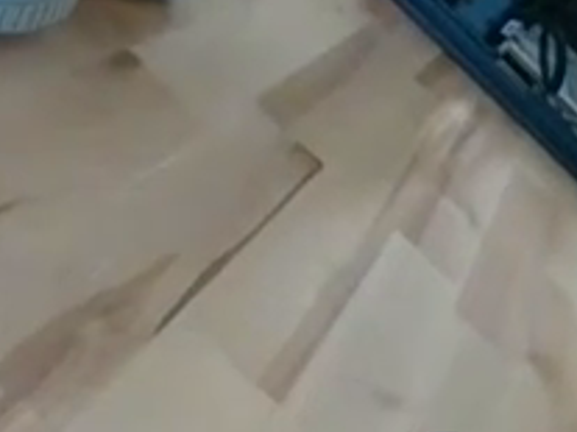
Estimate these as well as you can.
The extra depth of point (137, 257) over point (54, 344) is 4.6 cm.
The extra depth of point (126, 18) over point (107, 168) is 8.2 cm.
Comparing point (18, 249) with point (34, 26), the nearer to the camera is point (18, 249).
A string stretched from point (107, 168) to point (137, 257) would measure 4.1 cm.
Point (182, 199) is at a depth of 34.6 cm.
